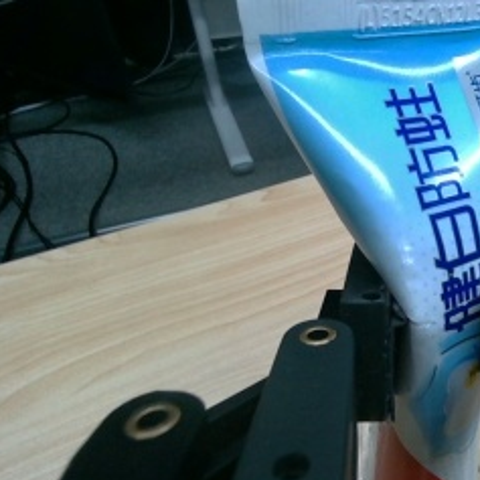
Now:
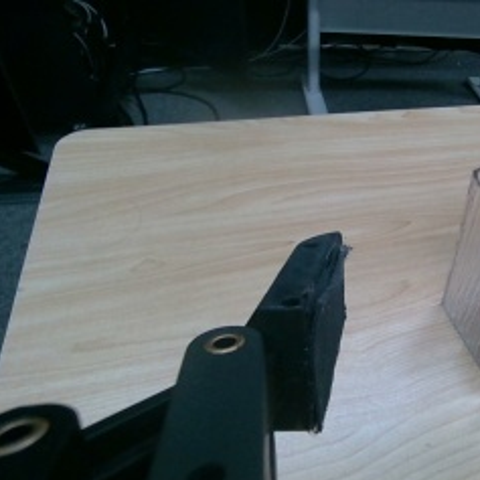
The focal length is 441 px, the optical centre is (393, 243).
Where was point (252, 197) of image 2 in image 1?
[45, 389]
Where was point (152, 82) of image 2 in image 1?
[30, 122]
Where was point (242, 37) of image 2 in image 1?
[119, 61]
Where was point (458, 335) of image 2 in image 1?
out of view
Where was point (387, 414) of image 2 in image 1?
out of view
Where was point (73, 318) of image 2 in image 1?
out of view
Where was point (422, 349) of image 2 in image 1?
out of view
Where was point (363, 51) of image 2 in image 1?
hidden
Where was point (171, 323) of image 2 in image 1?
out of view
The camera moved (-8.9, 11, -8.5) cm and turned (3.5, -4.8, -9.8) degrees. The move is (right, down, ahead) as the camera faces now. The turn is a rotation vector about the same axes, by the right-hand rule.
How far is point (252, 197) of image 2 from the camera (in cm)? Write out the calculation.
Same point in image 1: (45, 389)
Lens distortion: small
Without the rotation = (45, 389) rotated by (-3.5, 4.8, 9.8) degrees = (75, 353)
Shift in x = 75 − 252 = -177 px
Pixels from centre = 75 − 393 = -318 px
Depth = (focal length × move right − pixels from centre × move ahead) ÷ shift = (441 × (-8.9) − (-318) × (-8.5)) ÷ (-177) = (-3924.9 − 2703) ÷ (-177) = -6627.9 ÷ (-177) = 37.4 cm
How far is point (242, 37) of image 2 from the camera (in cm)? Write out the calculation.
Same point in image 1: (119, 61)
Lens distortion: small
Without the rotation = (119, 61) rotated by (-3.5, 4.8, 9.8) degrees = (203, 61)
Shift in x = 203 − 242 = -39 px
Pixels from centre = 203 − 393 = -190 px
Depth = (focal length × move right − pixels from centre × move ahead) ÷ shift = (441 × (-8.9) − (-190) × (-8.5)) ÷ (-39) = (-3924.9 − 1615) ÷ (-39) = -5539.9 ÷ (-39) = 142.0 cm
